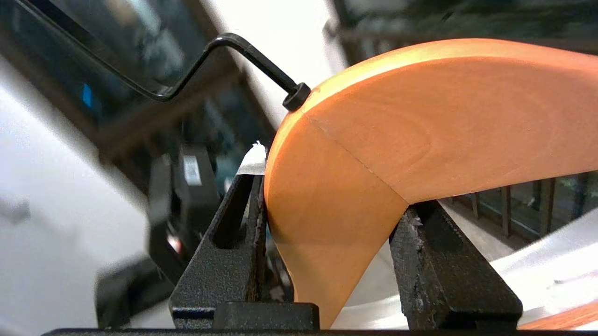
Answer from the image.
Q: Q: distance between the point at (559, 206) and the point at (487, 224)? In cm, please.
A: 34cm.
Q: Which one is less deep in the scene, the point at (559, 206) or the point at (487, 224)?
A: The point at (559, 206).
Q: Give the depth of the point at (148, 295) relative to the camera. In cm, please.
A: 61cm.
